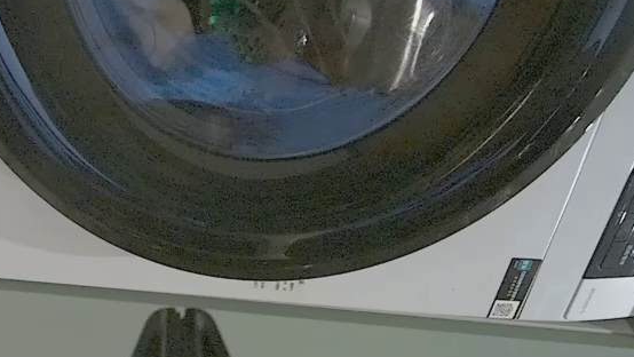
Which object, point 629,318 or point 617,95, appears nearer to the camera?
point 617,95

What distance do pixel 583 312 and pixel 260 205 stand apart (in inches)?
11.96

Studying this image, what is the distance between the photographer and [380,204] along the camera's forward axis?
1.445 ft

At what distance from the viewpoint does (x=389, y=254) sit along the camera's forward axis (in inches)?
17.68

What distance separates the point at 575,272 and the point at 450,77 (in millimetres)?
216

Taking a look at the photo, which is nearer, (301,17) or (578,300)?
(301,17)

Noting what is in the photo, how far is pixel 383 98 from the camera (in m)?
0.433

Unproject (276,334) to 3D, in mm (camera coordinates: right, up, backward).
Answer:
(-38, -151, -533)

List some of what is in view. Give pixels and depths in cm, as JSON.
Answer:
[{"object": "door", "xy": [253, 221], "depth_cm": 43.8}]

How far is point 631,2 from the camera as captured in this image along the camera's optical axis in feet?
1.263

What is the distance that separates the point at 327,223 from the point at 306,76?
11.4 centimetres

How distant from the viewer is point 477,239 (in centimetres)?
49.1

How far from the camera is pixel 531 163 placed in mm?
428

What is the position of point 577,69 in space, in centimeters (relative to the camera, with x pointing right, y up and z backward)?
(15.9, 6.7, -40.4)

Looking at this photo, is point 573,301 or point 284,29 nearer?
point 284,29

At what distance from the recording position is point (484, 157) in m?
0.429

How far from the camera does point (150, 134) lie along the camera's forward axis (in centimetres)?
41.6
